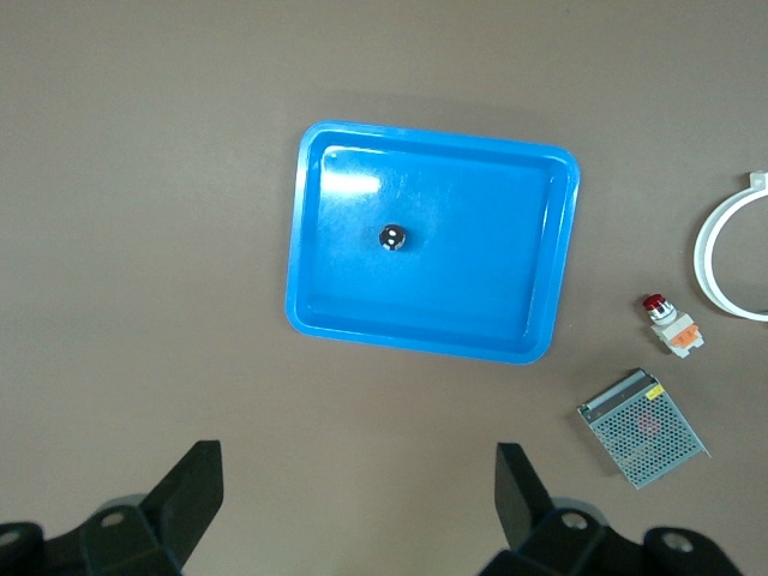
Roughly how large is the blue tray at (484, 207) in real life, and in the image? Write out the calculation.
Real size: about 33.0 cm
Edge pixels: (293, 223), (564, 258)
Size in the image = sqrt((564 - 293)^2 + (258 - 223)^2) = 273 px
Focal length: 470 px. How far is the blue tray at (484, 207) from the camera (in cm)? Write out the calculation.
Distance from the camera = focal length * real size / size in the image = 470 * 33.0 / 273 = 56.8 cm
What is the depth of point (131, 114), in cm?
58.4
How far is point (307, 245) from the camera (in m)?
0.58
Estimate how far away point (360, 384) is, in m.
0.62
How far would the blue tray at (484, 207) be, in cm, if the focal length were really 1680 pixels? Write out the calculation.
Distance from the camera = focal length * real size / size in the image = 1680 * 33.0 / 273 = 203.1 cm
